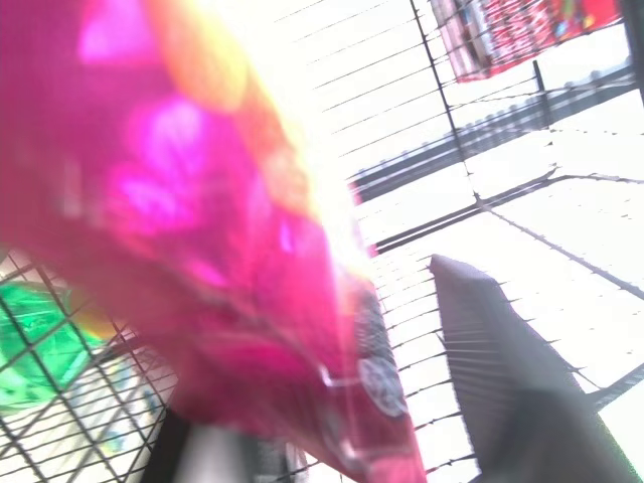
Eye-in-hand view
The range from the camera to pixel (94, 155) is 0.067 m.
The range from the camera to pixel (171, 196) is 0.066 m.
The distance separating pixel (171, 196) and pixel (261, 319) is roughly 0.028 m.
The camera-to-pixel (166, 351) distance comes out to 0.068 m.
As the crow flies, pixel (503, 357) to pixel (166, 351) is 0.060 m.
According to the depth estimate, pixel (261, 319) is 0.077 m from the camera.
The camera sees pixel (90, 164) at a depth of 0.067 m.
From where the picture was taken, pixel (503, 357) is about 0.072 m away.
